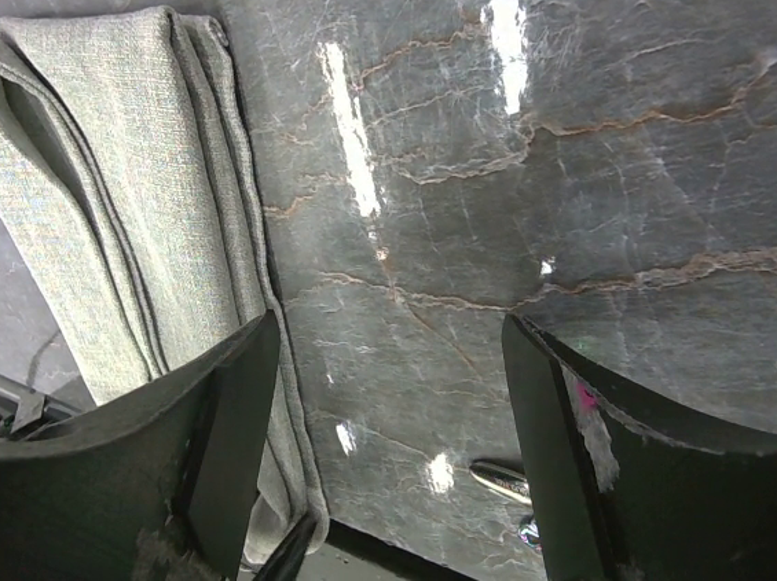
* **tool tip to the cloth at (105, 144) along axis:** 76 mm
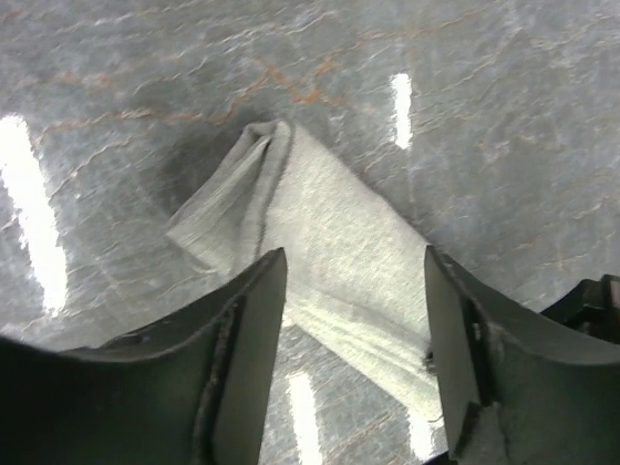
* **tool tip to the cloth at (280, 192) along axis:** 57 mm
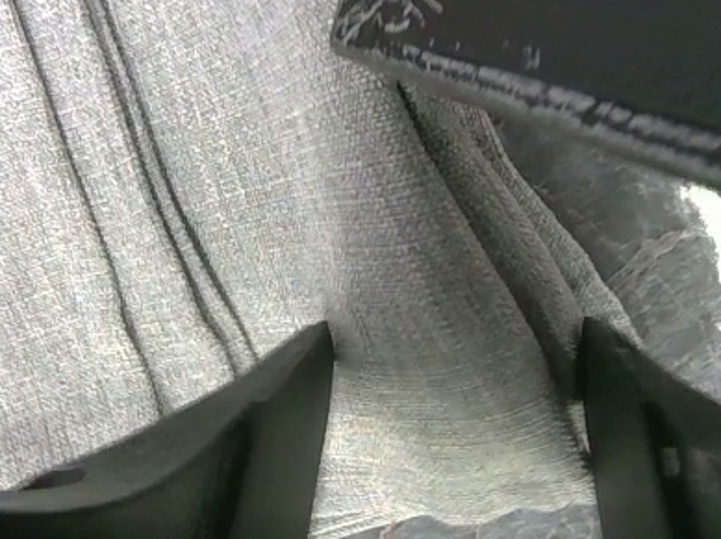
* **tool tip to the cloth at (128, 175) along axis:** 38 mm
